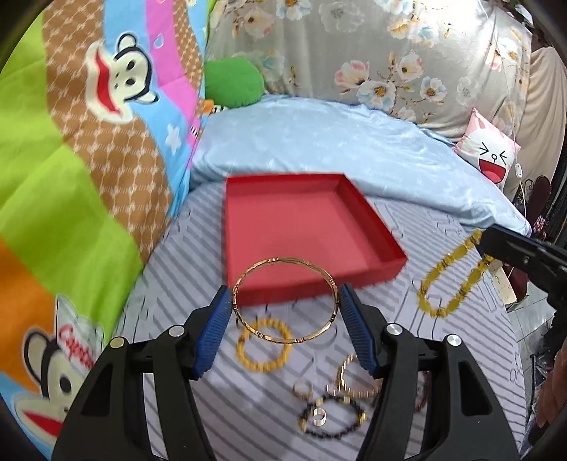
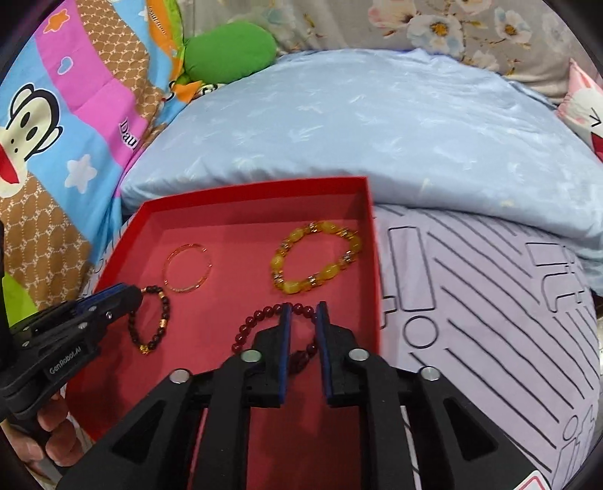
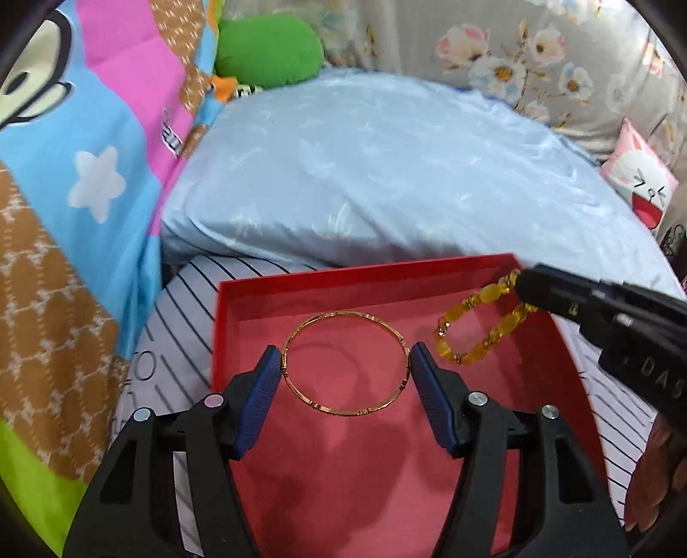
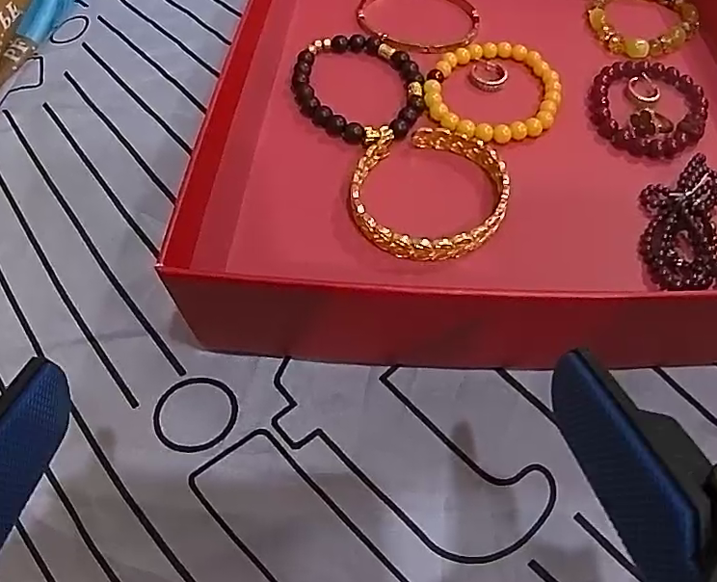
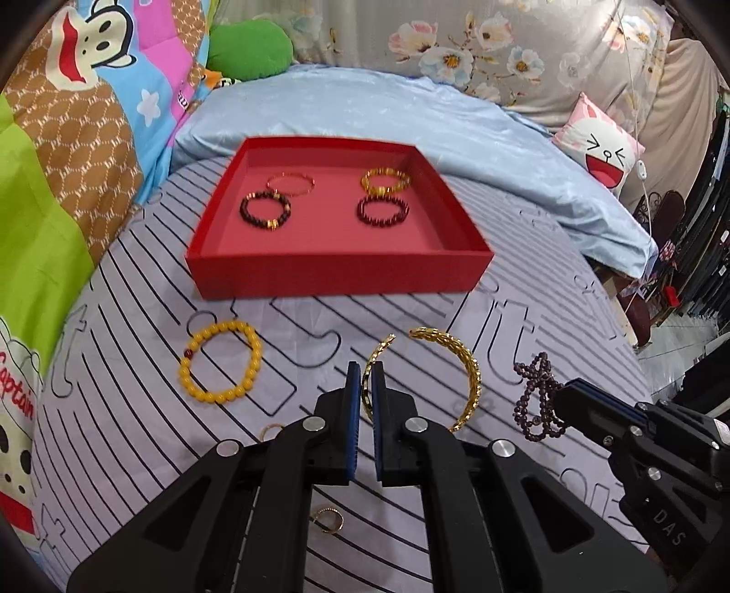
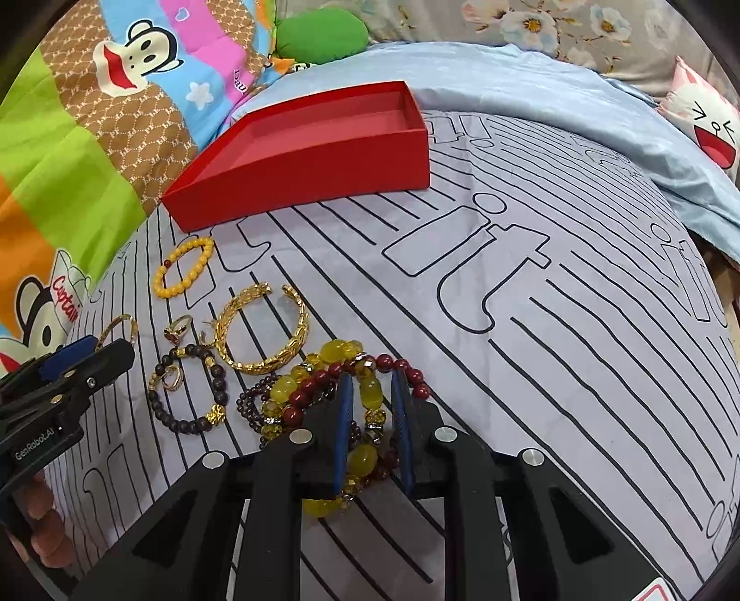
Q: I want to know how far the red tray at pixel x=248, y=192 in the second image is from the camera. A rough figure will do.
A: 0.20 metres
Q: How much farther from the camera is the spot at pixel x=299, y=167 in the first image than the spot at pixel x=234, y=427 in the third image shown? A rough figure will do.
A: 0.39 metres
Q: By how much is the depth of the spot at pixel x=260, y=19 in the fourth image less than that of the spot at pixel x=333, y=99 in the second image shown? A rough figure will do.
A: 0.10 metres
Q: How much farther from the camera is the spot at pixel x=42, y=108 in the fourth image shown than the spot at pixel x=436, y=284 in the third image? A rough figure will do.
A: 0.04 metres
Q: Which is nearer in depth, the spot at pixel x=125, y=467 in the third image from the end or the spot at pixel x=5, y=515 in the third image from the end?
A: the spot at pixel x=5, y=515 in the third image from the end
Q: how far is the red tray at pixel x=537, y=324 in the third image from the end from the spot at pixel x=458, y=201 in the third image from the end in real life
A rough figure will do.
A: 0.08 metres
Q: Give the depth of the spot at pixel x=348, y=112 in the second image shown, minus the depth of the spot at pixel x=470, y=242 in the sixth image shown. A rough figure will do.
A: 0.11 metres
